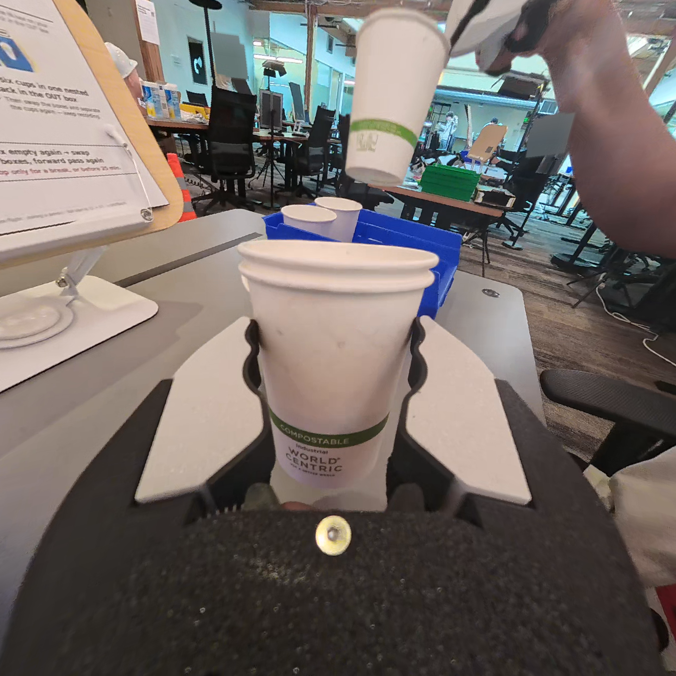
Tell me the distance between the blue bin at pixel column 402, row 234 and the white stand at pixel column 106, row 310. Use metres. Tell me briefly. Around 0.490m.
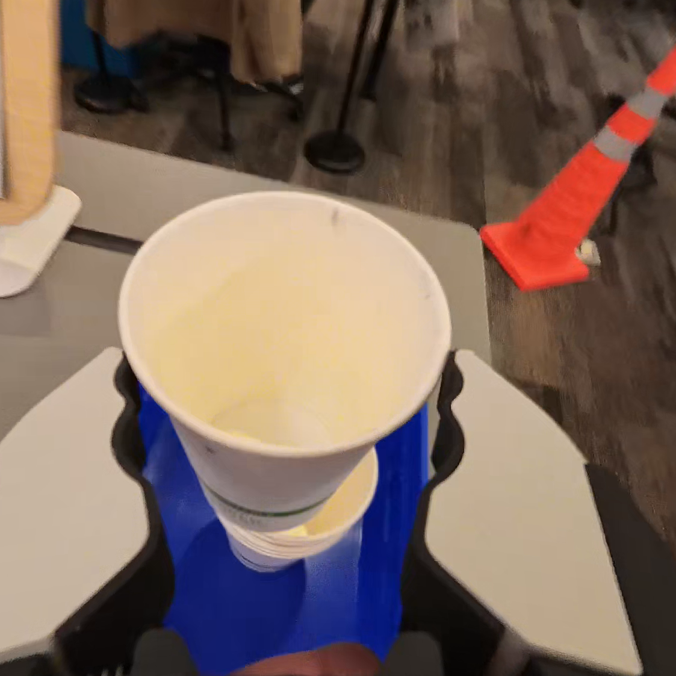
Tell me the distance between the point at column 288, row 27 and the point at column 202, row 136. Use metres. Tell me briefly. Around 0.575m.
